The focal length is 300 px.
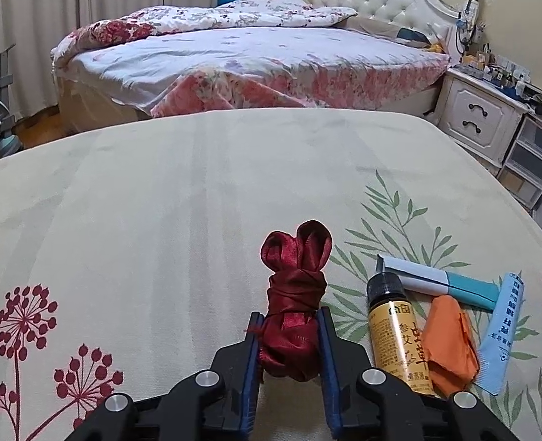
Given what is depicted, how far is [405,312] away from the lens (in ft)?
0.41

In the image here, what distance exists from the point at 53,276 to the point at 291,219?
0.17 metres

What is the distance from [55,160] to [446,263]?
0.37 meters

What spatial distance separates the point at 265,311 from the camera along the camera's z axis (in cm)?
14.9

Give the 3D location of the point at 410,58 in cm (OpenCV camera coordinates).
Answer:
(61.3, -74.9, 111.9)

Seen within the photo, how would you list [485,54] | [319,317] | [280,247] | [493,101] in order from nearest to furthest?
[319,317] → [280,247] → [493,101] → [485,54]

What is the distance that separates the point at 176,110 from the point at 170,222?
31.2 centimetres

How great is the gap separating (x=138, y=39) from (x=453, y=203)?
4.053 ft

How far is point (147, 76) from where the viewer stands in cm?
57.8

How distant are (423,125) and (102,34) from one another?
1.18 metres

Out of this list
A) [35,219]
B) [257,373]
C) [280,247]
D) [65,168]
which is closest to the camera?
[257,373]

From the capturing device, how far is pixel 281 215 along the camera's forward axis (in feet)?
0.67

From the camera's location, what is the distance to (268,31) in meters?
1.12

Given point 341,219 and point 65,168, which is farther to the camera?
point 65,168

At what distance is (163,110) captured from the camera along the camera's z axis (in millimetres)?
431

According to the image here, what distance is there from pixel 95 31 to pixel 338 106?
975 mm

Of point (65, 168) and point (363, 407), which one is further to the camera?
point (65, 168)

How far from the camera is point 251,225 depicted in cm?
19.6

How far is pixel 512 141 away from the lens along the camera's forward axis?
132.2 cm

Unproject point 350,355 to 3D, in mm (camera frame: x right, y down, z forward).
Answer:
(24, 40, 82)

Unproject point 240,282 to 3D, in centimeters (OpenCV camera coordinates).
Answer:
(-1.7, 3.4, 16.2)

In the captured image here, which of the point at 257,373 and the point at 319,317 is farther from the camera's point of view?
the point at 319,317

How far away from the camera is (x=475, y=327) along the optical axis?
0.463 feet
